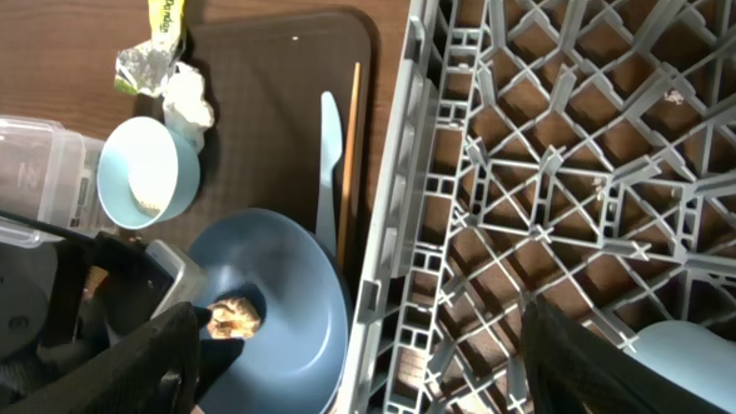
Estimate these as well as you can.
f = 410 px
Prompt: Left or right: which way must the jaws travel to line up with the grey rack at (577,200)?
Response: Right.

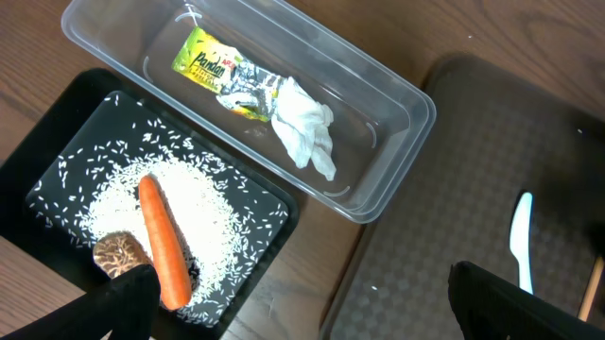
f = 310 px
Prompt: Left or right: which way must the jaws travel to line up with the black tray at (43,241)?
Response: Left.

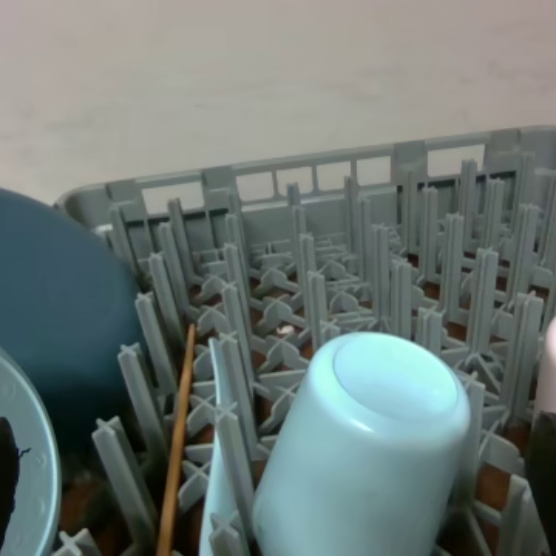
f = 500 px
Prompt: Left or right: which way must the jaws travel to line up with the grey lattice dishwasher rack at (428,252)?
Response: Right.

